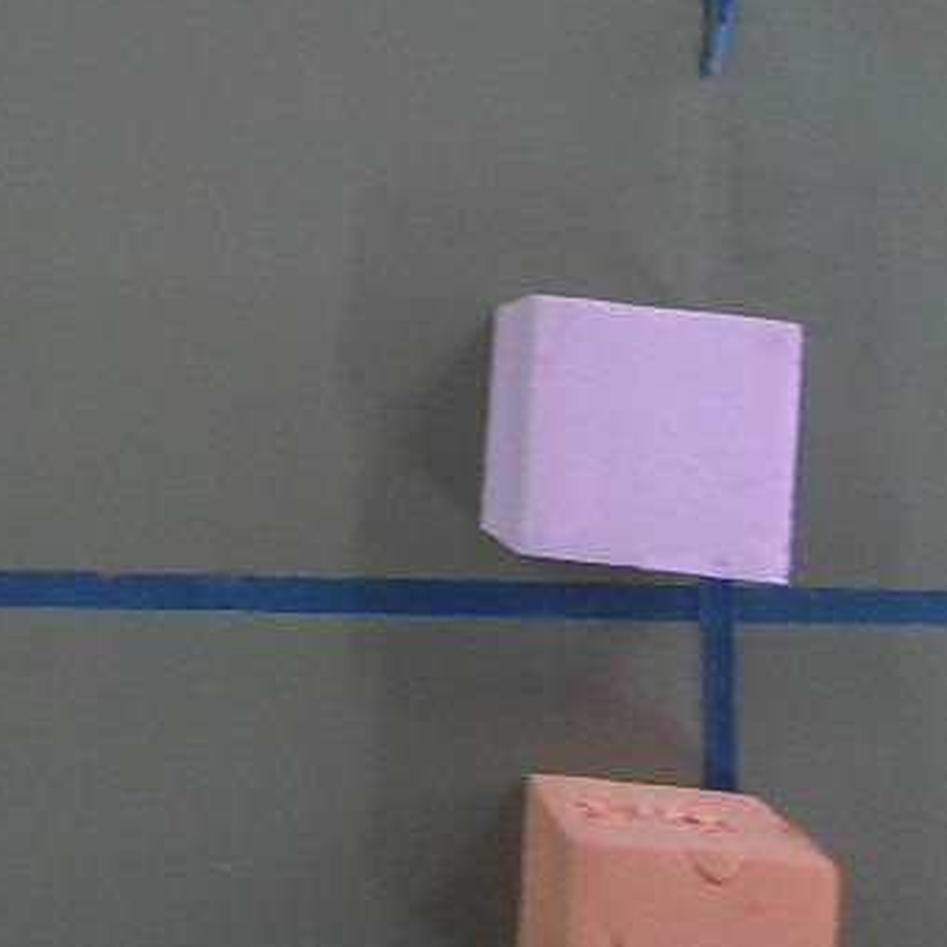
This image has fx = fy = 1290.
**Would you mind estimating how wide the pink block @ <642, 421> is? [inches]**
3.0 in.

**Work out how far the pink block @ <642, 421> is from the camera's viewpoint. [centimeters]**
29.6 cm.

